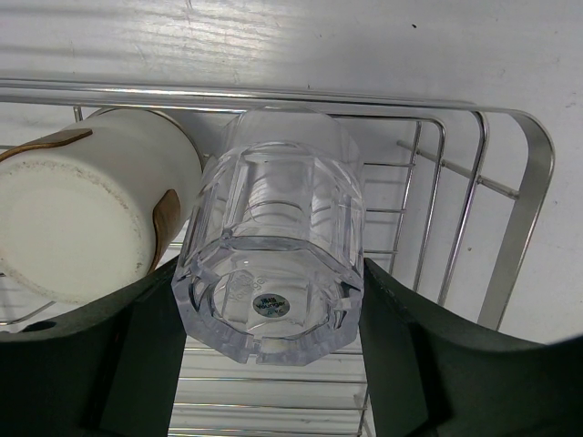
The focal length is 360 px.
Pixel x=55, y=403 lies at roughly 6.0 cm from the camera.
For pixel x=124, y=350 versus pixel x=286, y=128, the deeper object is pixel x=286, y=128.
The camera sees pixel x=219, y=284 at a depth of 11.2 cm.
Pixel x=129, y=269 appears at a camera distance of 13.7 cm.
From the viewpoint of this photo, pixel x=301, y=172 is 12.5 cm away.
